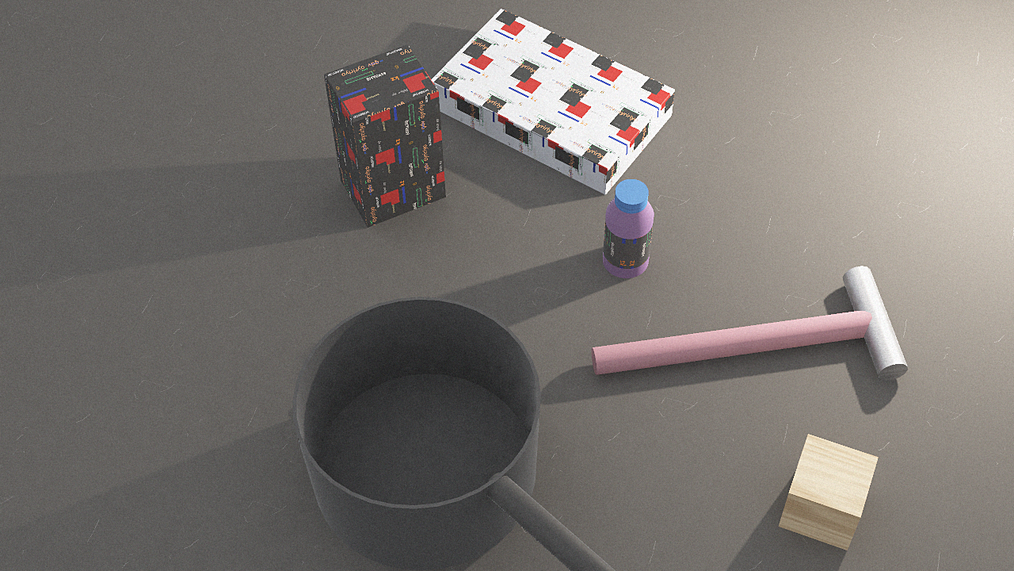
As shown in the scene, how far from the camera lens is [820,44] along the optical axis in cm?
155.7

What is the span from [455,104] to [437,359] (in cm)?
31.5

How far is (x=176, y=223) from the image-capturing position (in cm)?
142.0

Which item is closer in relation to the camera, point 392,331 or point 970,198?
point 392,331

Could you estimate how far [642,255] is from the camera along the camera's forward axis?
4.437 feet

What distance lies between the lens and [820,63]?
1.541 meters

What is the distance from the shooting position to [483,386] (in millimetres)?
1297

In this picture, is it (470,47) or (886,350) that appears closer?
(886,350)

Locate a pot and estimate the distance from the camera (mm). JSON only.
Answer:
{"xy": [426, 436], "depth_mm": 1269}

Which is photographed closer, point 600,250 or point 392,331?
point 392,331

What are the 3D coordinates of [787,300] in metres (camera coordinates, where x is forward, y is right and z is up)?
(1.357, 0.264, -0.014)

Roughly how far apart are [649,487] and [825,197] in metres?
0.375

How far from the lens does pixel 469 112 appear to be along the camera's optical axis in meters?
1.473

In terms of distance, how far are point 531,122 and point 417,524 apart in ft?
1.572

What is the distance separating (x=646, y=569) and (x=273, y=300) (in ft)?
1.428

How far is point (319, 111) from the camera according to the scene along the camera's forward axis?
59.31 inches

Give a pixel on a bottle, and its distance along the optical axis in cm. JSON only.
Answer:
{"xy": [628, 230], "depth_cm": 131.7}

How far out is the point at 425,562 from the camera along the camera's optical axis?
3.890 ft

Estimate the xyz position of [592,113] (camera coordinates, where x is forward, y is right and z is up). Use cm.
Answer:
(144.7, 8.5, 17.3)
